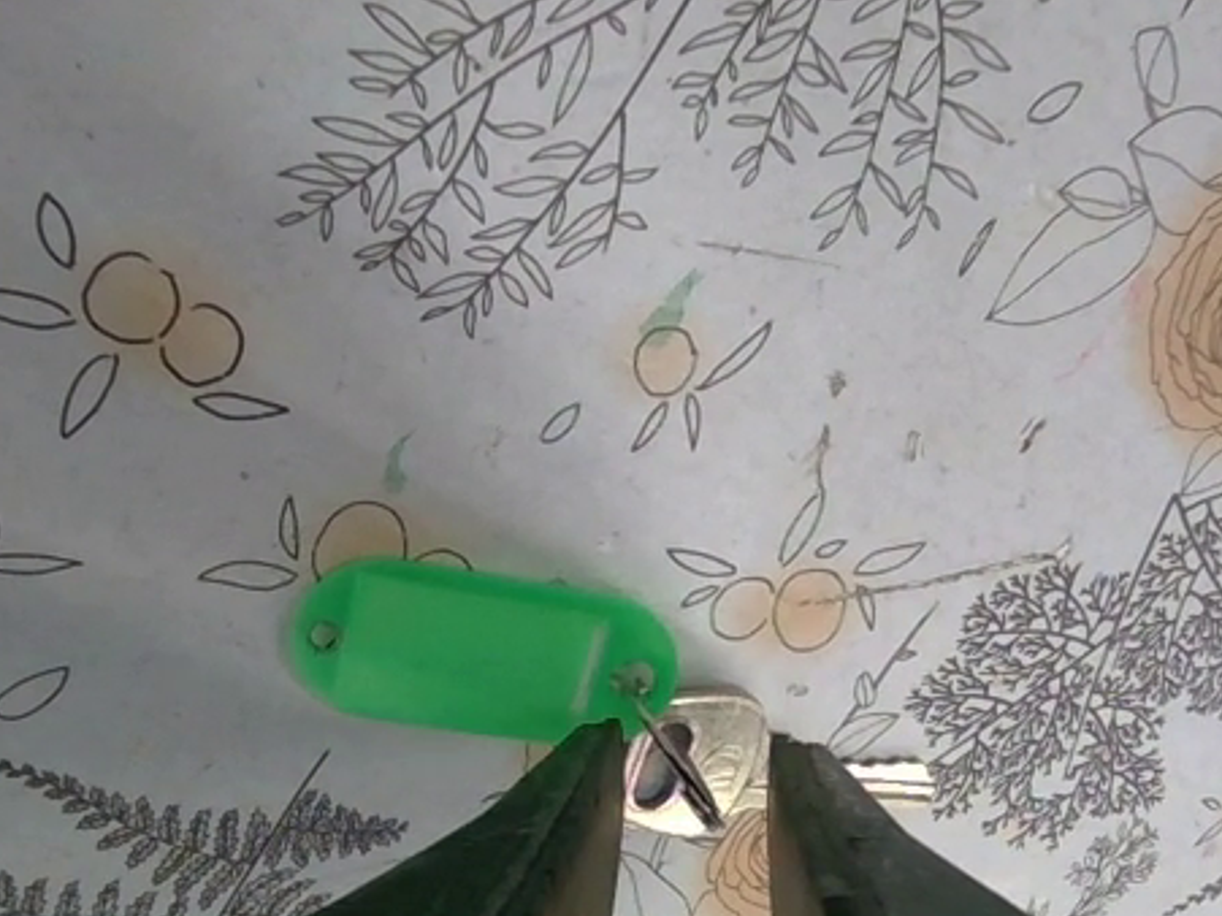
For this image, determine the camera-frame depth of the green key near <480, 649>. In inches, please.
5.7 inches.
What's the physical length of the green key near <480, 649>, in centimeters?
5.0 centimeters.
